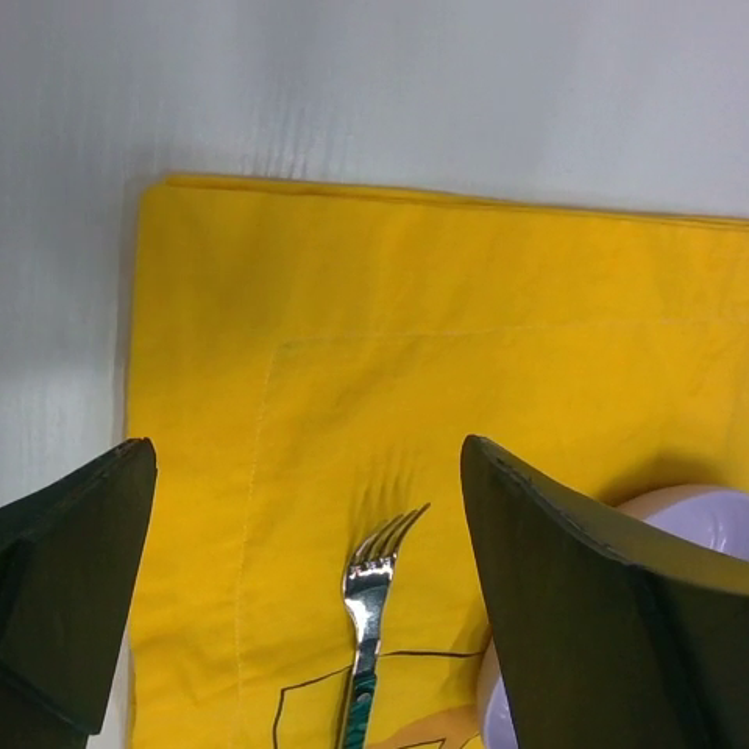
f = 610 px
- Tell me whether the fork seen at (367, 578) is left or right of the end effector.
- right
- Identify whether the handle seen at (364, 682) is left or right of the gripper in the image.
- right
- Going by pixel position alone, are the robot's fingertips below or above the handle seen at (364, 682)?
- above
